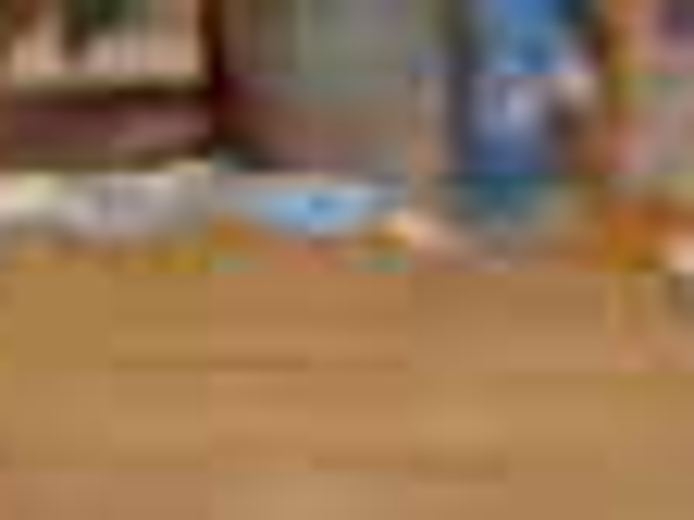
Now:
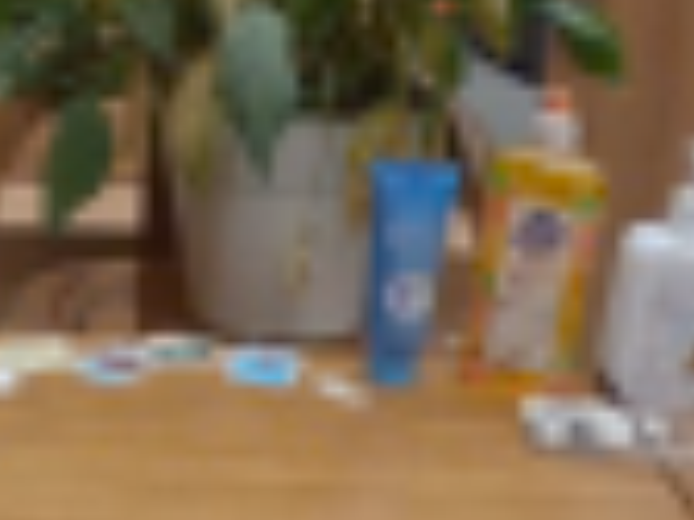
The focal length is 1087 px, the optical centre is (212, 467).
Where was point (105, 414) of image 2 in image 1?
[86, 270]
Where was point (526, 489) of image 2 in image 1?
[682, 366]
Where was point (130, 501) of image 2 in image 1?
[95, 392]
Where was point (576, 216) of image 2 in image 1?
out of view
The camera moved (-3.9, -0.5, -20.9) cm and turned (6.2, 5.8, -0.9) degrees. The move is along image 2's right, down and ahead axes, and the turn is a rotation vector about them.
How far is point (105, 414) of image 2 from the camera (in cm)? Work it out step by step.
Match in image 1: (86, 270)
Lens distortion: small
Corrected for the turn = (86, 270) rotated by (-6.2, -5.8, 0.9) degrees = (-23, 385)
Parallax in x = -23 - 105 = -128 px
Pixels from centre = -23 - 212 = -235 px
Depth = (focal length · move right - pixels from centre · move ahead) / parallax = (1087 · (-3.9) - (-235) · (-20.9)) / (-128) = (-4239.3 - 4911.5) / (-128) = -9150.8 / (-128) = 71.5 cm
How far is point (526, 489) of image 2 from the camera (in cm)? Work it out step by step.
Match in image 1: (682, 366)
Lens distortion: too large to triangulate
Depth by eye ≈ 65.9 cm
